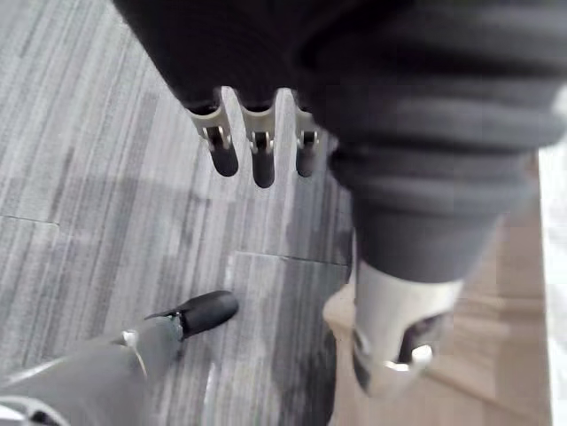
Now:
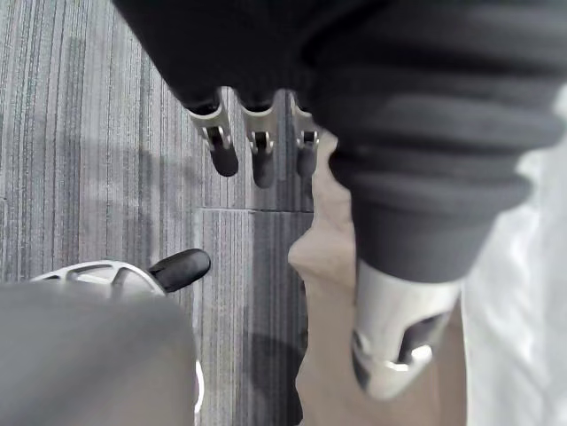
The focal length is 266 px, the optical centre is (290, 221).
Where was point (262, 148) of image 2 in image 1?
on the gripper
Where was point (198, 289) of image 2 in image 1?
[222, 334]
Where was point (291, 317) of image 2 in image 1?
[312, 377]
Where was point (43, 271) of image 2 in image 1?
[77, 297]
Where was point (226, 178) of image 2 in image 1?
[262, 223]
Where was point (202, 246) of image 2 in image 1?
[232, 289]
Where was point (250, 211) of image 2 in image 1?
[282, 258]
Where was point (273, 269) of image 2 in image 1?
[298, 321]
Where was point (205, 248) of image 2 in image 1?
[235, 292]
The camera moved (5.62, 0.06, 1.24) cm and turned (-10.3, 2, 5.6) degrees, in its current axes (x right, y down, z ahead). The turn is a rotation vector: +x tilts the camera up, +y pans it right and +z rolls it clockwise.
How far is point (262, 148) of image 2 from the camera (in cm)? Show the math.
Match in image 1: it moves with the camera, so can't triangulate
Depth by eye ≈ 16.5 cm
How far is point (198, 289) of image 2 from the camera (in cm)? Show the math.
Match in image 1: (222, 334)
Lens distortion: small
Without the rotation = (222, 334) rotated by (10.3, -2, -5.6) degrees = (225, 288)
Parallax in x = 225 − 198 = 27 px
Pixels from centre = 225 − 290 = -65 px
Depth = (focal length × move right − pixels from centre × move ahead) ÷ parallax = (266 × 5.62 − (-65) × 1.24) ÷ 27 = (1494.92 − (-80.6)) ÷ 27 = 1575.52 ÷ 27 = 58.4 cm
